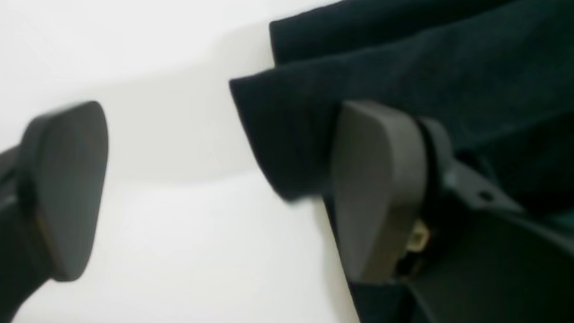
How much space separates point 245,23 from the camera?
0.564ft

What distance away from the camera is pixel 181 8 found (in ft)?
0.565

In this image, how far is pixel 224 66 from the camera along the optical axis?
0.586 ft

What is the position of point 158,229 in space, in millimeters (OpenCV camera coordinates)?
(-67, 36, 213)

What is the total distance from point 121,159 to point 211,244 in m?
0.062

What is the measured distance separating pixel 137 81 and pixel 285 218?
94 mm

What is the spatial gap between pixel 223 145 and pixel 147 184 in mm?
47

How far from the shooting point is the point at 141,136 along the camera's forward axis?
19.5 centimetres

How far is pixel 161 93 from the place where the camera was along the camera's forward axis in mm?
186

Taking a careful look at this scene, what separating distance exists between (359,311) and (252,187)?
0.082 meters

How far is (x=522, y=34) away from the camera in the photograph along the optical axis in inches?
6.65

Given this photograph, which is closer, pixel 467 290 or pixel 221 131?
pixel 467 290

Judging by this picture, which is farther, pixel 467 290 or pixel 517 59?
pixel 517 59

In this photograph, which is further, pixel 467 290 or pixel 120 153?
pixel 120 153

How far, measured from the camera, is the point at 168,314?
0.231m

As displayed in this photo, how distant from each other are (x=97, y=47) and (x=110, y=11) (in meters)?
0.018

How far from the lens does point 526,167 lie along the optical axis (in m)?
0.173

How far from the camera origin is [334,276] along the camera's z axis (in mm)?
207

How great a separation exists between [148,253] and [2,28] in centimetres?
13.5

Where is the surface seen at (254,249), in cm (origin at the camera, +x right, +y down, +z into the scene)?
(-1.7, 4.3, 20.8)

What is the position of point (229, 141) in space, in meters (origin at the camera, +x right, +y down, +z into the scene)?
(-0.027, -0.009, 0.190)
